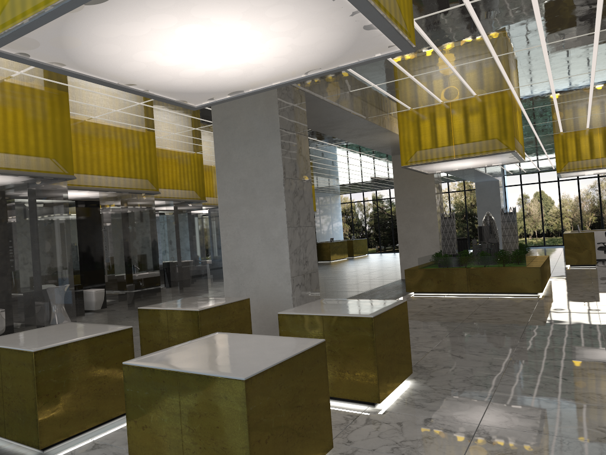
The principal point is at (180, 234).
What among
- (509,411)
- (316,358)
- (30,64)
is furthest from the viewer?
(509,411)

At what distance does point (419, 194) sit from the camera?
21.3 metres

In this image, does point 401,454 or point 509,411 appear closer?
point 401,454

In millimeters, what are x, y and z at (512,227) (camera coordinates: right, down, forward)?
(11049, -246, 16782)

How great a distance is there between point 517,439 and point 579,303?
405 inches

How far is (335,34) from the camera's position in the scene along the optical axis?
500 cm

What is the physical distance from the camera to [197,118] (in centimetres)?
1527

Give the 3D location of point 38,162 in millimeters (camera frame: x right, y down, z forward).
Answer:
(-3113, -1604, 11085)

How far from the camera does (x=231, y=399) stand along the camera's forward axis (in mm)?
3831

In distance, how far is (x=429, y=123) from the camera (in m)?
15.6

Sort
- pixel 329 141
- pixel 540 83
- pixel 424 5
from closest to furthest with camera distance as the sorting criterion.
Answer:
pixel 424 5 < pixel 540 83 < pixel 329 141

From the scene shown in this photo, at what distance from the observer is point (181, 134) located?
679 inches

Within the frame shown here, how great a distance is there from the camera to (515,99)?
50.4 feet

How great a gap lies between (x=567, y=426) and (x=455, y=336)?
4.80 m

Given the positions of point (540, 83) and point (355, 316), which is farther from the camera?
point (540, 83)

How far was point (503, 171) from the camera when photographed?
3757 centimetres

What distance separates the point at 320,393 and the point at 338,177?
102 feet

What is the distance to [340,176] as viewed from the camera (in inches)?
1332

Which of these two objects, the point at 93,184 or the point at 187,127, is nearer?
the point at 93,184

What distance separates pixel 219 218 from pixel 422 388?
5.48m

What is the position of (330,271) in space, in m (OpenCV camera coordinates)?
(8.58, 2.08, 28.88)

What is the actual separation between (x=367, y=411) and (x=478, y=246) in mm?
13713

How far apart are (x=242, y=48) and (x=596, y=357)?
736 cm
